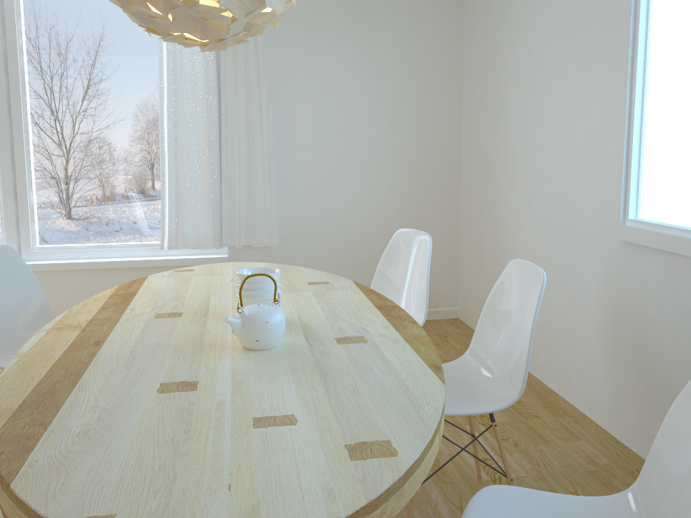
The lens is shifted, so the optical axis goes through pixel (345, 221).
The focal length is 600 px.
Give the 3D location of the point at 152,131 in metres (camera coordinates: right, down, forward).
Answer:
(-1.31, -0.61, 4.07)

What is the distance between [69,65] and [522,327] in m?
3.38

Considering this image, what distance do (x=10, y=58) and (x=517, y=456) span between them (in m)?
3.76

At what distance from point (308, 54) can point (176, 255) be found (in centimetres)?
166

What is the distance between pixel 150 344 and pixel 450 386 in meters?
1.04

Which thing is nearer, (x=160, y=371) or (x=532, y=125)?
(x=160, y=371)

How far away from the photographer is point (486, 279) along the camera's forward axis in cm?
400

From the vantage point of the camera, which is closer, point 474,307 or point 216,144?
point 216,144

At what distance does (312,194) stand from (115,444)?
10.3 ft

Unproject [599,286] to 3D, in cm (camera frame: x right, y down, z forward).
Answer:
(117, 30, 276)

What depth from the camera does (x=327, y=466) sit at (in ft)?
3.50

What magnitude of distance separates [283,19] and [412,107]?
42.7 inches

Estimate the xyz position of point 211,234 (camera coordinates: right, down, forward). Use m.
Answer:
(-0.89, 0.09, 3.98)

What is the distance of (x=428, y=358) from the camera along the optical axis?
1.61 meters

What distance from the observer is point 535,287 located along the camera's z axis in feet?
6.47

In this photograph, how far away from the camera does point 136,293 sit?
2.35 m

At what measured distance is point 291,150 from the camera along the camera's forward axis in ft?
13.7

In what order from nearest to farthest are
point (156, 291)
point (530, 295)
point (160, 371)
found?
point (160, 371) → point (530, 295) → point (156, 291)

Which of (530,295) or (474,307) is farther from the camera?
(474,307)

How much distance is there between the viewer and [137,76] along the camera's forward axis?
4010mm

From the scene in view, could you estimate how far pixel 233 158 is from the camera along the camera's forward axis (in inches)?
158

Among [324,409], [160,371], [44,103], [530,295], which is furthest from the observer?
[44,103]

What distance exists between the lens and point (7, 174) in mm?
3906
